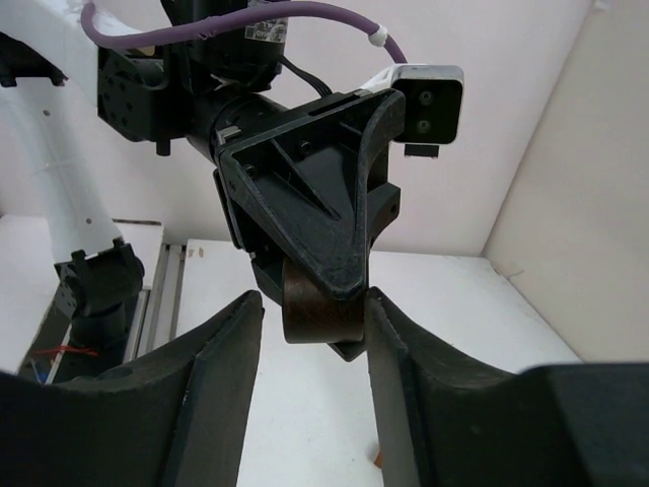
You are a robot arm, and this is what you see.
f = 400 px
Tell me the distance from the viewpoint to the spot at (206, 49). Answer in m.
0.229m
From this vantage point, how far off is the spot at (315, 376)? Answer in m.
0.562m
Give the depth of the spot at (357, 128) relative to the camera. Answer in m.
0.204m
